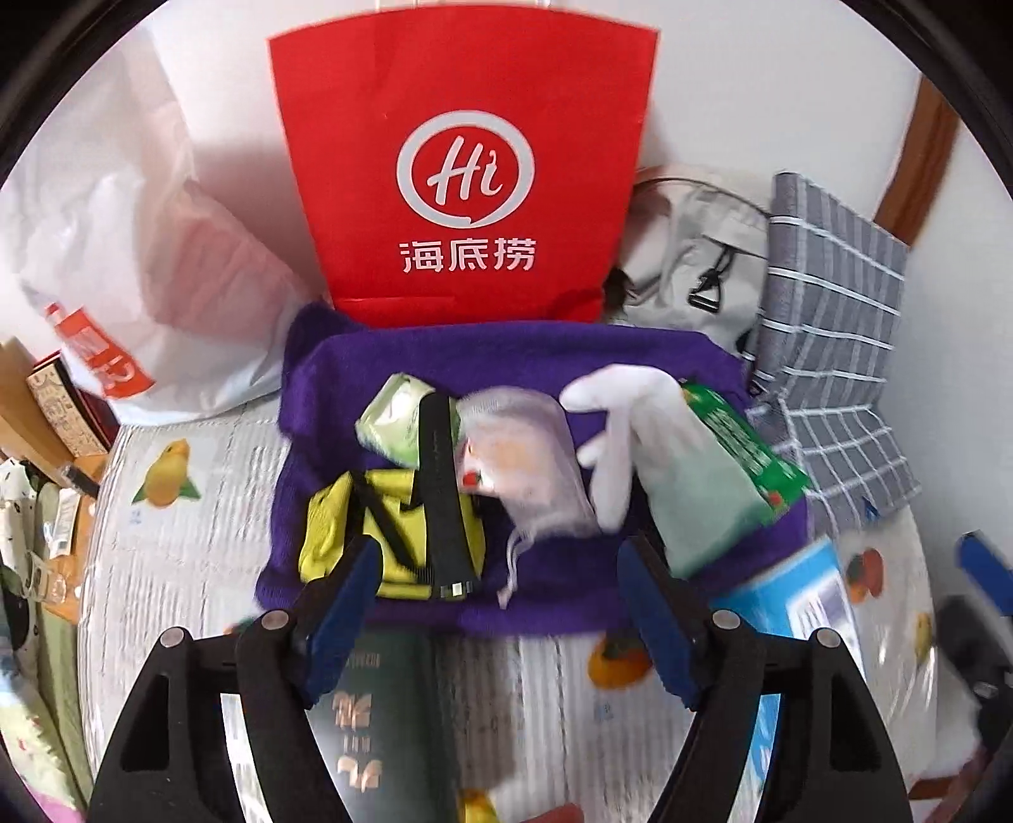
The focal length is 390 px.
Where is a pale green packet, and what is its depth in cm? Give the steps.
Position in the image: (396, 418)
Edges: (382, 455), (420, 379)
Apparent size = sqrt((420 - 382)^2 + (455 - 379)^2) = 85 px
Physical size: about 5.9 cm
Distance = focal length * physical size / apparent size = 390 * 5.9 / 85 = 27.1 cm
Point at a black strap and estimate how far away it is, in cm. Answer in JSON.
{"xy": [444, 482], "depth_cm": 21.9}
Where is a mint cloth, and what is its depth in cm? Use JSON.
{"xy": [697, 507], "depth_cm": 19.5}
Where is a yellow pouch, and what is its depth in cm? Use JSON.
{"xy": [393, 539], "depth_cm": 21.5}
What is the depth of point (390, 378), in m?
0.264
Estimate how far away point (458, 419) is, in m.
0.242
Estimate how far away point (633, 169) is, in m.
0.202
